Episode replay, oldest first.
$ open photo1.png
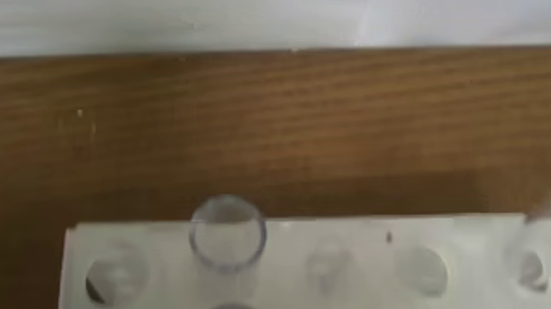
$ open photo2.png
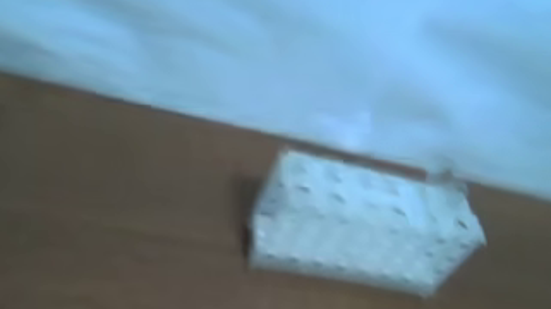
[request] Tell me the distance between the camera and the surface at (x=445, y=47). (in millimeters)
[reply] 568 mm
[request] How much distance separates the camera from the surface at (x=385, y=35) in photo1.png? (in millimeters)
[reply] 313 mm
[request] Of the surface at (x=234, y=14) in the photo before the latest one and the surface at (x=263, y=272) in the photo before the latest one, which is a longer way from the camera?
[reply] the surface at (x=234, y=14) in the photo before the latest one
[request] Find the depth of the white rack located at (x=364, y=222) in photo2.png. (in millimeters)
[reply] 451 mm
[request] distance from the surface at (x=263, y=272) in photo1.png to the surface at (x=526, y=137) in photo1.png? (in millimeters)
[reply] 201 mm
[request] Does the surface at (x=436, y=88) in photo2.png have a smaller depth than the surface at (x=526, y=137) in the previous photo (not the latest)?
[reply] no
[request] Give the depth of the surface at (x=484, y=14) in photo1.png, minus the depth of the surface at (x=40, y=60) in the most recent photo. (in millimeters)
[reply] -241 mm
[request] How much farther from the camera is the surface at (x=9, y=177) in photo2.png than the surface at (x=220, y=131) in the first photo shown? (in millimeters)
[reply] 176 mm
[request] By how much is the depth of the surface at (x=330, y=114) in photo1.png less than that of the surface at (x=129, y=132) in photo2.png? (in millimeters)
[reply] 254 mm
